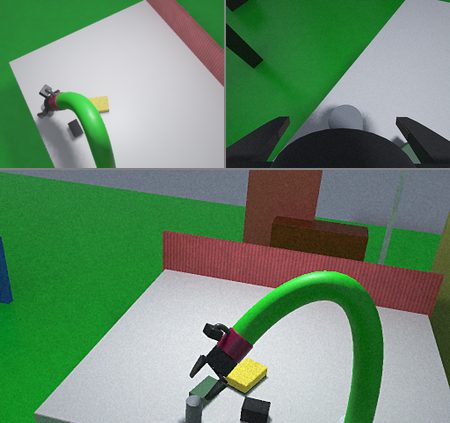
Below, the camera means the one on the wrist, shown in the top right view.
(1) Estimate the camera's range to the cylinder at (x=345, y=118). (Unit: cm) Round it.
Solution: Approximately 16 centimetres.
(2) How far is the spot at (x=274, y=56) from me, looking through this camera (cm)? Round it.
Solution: It's about 160 centimetres away.
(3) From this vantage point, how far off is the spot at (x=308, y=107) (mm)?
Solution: It's roughly 1210 millimetres from the lens.
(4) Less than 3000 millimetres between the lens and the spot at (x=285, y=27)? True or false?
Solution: True.
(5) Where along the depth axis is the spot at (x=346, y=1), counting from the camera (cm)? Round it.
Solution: The spot at (x=346, y=1) sits about 187 centimetres away.
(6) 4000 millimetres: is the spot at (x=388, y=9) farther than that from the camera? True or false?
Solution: False.
